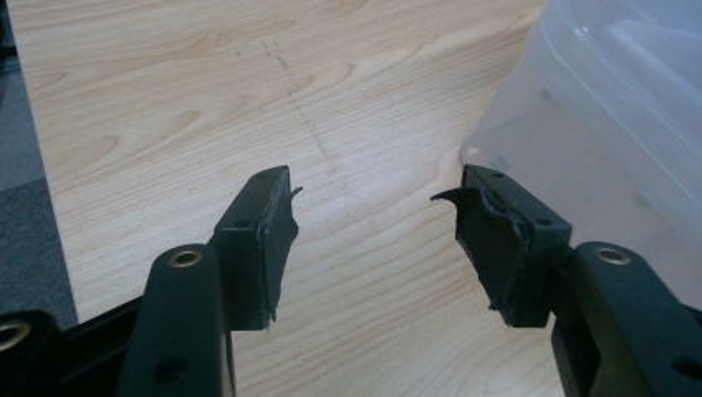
Operator: Tell me the distance from the camera to the surface at (418, 143).
Robot: Close to 247 mm.
Operator: Depth to the surface at (389, 242), please.
Robot: About 213 mm.
Operator: What is the distance between the camera and the surface at (68, 377)?
Robot: Close to 59 mm.
